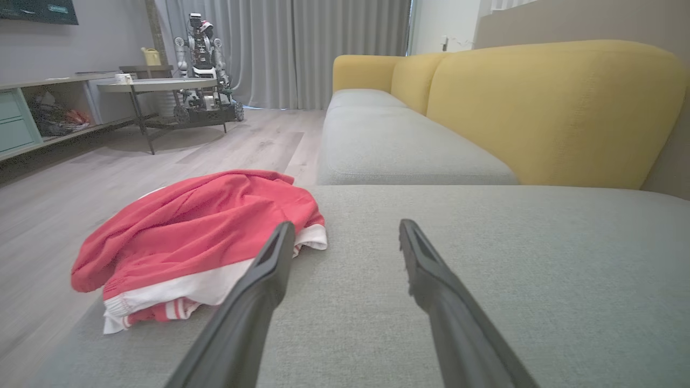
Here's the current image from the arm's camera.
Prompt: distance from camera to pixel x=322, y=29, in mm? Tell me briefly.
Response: Measured from the camera, pixel x=322, y=29 is 3064 millimeters away.

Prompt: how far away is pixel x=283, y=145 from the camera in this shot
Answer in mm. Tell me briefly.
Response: In this image, the depth of pixel x=283, y=145 is roughly 1974 millimeters.

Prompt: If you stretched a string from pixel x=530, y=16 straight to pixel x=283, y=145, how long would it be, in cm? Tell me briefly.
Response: The real-world distance between pixel x=530, y=16 and pixel x=283, y=145 is approximately 159.8 centimeters.

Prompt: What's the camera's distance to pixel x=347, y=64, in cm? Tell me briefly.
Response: Pixel x=347, y=64 lies at roughly 248.1 centimeters from the camera.

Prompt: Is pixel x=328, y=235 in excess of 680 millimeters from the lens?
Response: nope

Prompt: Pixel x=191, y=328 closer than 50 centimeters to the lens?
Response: yep

